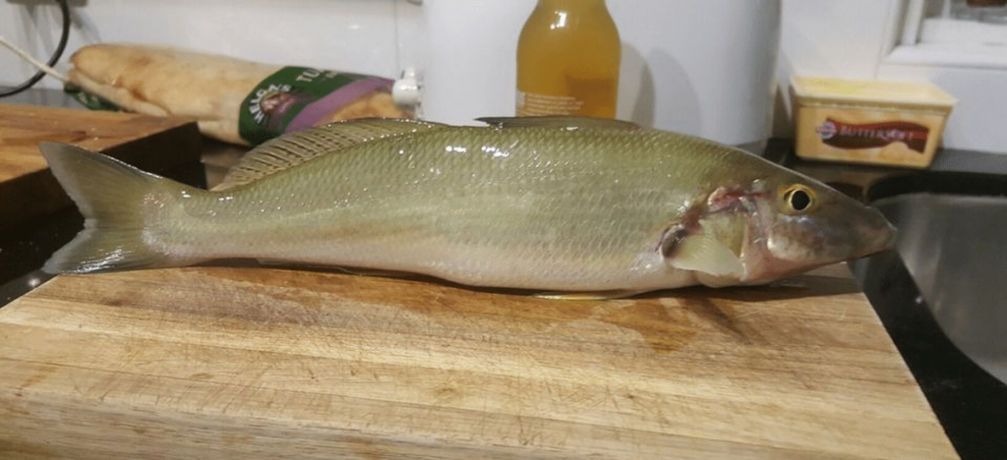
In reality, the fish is 9.5 cm wide.
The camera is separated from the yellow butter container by 85.0 cm.
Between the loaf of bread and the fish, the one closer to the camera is the fish.
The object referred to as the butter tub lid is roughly 13.0 cm long.
